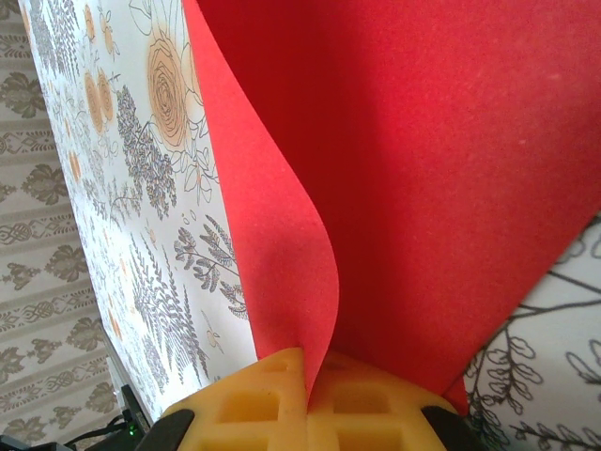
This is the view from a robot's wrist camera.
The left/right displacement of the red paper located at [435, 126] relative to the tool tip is 18 mm to the right.
